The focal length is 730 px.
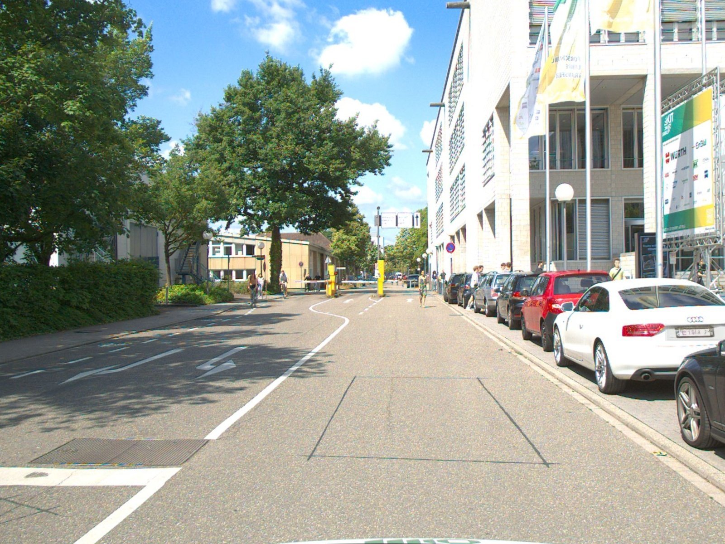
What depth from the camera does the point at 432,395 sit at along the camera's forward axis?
951cm

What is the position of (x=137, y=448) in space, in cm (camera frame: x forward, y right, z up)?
(684, -208, -155)

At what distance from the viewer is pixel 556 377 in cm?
1115

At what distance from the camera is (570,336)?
453 inches

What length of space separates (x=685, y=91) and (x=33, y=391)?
14994 mm

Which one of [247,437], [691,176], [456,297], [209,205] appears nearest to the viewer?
[247,437]

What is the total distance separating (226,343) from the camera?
1777cm

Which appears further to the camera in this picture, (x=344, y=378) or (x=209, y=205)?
(x=209, y=205)

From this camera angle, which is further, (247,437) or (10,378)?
(10,378)

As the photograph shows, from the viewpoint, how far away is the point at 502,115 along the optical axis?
116 ft

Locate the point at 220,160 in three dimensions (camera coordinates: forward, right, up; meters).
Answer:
(58.35, -11.21, 8.42)

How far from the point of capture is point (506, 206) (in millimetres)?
35317

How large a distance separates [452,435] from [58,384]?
23.6 feet

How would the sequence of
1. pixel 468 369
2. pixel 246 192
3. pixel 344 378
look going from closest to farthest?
pixel 344 378 → pixel 468 369 → pixel 246 192

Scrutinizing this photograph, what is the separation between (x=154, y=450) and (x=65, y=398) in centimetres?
417

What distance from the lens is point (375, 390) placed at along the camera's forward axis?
10.0 m

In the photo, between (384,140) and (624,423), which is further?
(384,140)

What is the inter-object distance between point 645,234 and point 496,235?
11322mm

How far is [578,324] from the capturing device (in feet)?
35.7

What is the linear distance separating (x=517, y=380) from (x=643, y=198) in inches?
843

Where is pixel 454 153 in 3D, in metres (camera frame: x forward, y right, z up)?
(60.76, 7.68, 9.37)

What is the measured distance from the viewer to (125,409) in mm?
8916

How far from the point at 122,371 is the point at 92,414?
14.5 ft
